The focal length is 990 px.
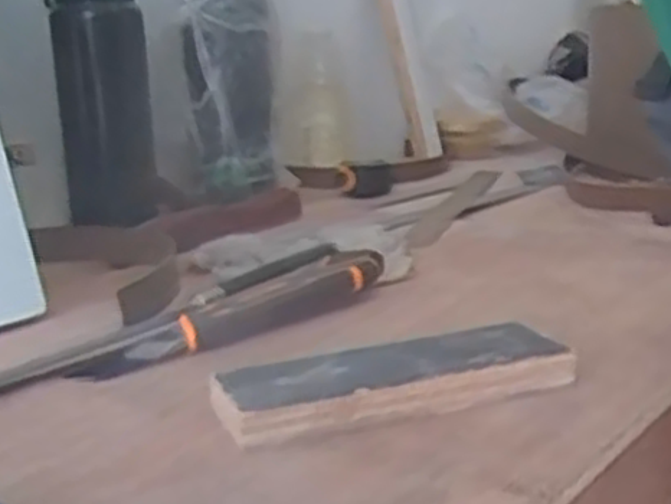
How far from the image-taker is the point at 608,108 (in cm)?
117.4

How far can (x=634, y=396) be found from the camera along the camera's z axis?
481mm

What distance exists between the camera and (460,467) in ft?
1.361

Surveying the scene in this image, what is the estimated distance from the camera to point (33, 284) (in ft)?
2.121

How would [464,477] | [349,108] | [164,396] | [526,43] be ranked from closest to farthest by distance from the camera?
[464,477], [164,396], [349,108], [526,43]

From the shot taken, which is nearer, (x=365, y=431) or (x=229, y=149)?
(x=365, y=431)

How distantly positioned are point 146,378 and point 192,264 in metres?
0.212

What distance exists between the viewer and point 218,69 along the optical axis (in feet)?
3.044

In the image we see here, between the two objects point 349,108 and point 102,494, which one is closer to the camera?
point 102,494

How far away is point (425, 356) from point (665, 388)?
12.3cm

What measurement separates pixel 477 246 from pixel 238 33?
31.6cm

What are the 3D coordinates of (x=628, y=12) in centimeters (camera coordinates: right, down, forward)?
(35.3, -28.8, 118.7)

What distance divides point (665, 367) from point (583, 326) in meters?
0.086

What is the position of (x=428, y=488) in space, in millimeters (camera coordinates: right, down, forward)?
(38, 98, 402)

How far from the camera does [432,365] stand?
48.3cm

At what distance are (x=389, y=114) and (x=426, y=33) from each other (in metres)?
0.115

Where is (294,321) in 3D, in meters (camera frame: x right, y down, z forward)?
(-0.025, 0.044, 0.614)

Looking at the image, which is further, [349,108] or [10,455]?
[349,108]

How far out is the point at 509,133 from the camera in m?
1.290

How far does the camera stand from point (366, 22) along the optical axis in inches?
48.16

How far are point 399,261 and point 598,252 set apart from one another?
0.517 feet

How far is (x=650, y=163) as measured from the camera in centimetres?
115.3

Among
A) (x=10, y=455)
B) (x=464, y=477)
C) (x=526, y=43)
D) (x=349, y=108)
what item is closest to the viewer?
(x=464, y=477)
